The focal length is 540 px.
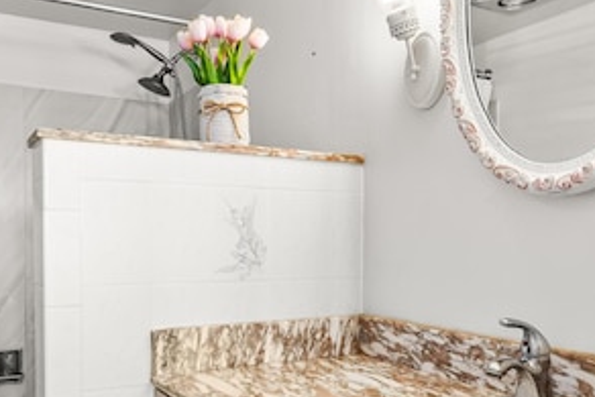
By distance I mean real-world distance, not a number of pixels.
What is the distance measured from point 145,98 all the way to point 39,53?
545 mm

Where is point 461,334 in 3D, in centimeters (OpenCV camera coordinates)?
(36, 31, 123)

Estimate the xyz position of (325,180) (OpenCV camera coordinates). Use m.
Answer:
(0.07, -0.04, 1.51)

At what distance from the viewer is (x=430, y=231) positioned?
1.36m

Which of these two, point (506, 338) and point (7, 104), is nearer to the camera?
point (506, 338)

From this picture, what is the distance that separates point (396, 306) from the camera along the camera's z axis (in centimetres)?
143

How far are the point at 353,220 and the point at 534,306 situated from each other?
556mm

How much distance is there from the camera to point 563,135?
3.55 feet

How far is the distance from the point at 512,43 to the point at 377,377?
767 mm

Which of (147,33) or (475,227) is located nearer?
(475,227)

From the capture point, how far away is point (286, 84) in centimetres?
192

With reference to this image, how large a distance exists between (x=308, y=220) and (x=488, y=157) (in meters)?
0.49

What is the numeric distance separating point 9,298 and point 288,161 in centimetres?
173

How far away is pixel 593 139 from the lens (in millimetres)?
1032

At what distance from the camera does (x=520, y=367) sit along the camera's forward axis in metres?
1.01

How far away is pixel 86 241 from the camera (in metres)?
1.13

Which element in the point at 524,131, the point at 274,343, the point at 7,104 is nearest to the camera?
the point at 524,131

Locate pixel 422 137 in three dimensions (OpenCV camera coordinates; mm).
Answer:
(298, -143, 1399)

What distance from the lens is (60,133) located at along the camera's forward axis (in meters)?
1.12

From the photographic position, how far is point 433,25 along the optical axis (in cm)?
139

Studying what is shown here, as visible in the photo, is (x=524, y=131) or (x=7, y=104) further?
(x=7, y=104)

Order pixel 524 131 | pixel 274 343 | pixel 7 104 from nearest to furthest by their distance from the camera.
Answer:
pixel 524 131
pixel 274 343
pixel 7 104

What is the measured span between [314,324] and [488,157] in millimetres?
601
